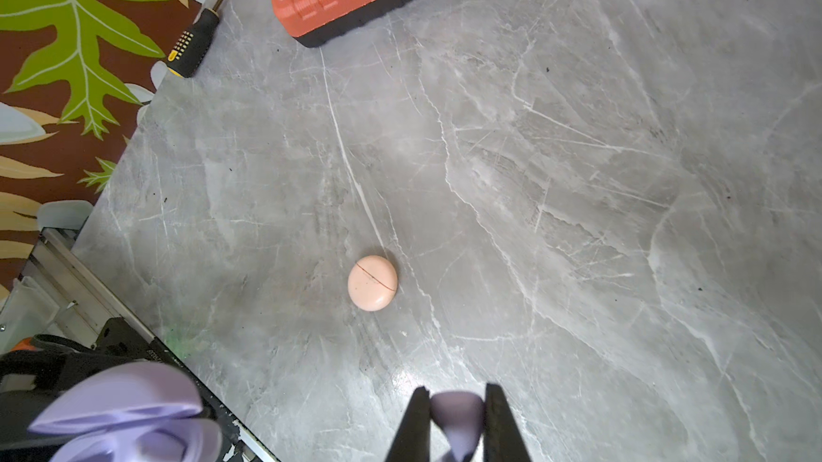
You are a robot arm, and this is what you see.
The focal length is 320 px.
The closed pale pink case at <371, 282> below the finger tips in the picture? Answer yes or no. no
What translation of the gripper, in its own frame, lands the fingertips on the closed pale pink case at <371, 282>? left by 7.6 cm / down by 9.2 cm / forward by 18.3 cm
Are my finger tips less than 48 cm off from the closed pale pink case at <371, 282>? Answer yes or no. yes
